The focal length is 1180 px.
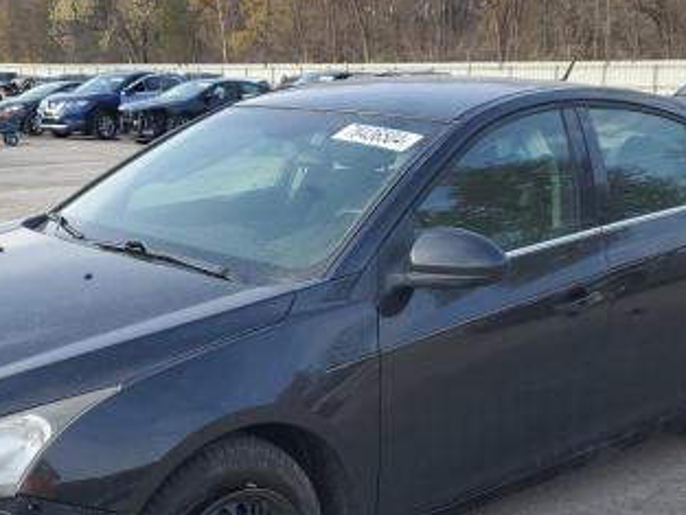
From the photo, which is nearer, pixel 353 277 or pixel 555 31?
pixel 353 277

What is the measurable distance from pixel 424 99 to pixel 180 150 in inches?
40.1

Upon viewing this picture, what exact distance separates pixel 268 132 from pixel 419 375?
1304mm

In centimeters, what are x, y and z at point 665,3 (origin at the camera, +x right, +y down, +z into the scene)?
(1056, -829, 4026)

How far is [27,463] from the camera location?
9.67 ft

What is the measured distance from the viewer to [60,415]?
3.03 meters

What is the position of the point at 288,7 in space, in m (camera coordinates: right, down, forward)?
(-2.70, -12.09, 58.73)

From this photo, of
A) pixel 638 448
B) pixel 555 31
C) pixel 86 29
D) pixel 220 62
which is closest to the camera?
pixel 638 448

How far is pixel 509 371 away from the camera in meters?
4.10

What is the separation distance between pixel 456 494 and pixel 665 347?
1287mm

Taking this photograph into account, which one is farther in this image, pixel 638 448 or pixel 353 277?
pixel 638 448

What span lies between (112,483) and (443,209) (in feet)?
5.12

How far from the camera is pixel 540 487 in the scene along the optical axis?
4.87 metres

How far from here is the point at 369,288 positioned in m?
3.71

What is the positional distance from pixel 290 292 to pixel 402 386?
0.49 m

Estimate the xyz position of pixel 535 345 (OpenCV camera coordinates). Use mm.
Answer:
(679, 311, 4190)

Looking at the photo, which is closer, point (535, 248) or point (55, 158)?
point (535, 248)

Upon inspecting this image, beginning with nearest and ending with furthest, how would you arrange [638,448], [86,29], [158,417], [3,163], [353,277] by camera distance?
[158,417] → [353,277] → [638,448] → [3,163] → [86,29]

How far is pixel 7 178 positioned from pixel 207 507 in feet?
53.0

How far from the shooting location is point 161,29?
232 ft

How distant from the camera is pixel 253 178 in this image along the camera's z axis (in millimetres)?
4368

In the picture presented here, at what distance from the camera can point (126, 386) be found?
3.13 meters

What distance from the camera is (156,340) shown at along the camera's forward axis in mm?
3274
